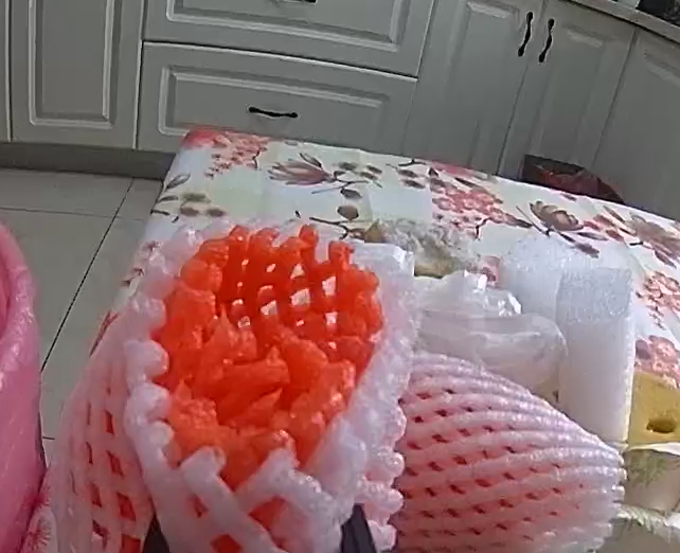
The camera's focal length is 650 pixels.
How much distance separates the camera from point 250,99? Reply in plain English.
Seen from the camera, point 250,99 lies at a depth of 66.9 inches.
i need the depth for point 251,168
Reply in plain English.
From where the picture was taken, point 251,168 is about 19.5 inches away.
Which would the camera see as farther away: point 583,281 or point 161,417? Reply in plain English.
Comparing point 583,281 with point 161,417, the object at greater depth is point 583,281.
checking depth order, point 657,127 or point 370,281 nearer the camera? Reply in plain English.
Depth-wise, of point 657,127 and point 370,281, the nearer is point 370,281.
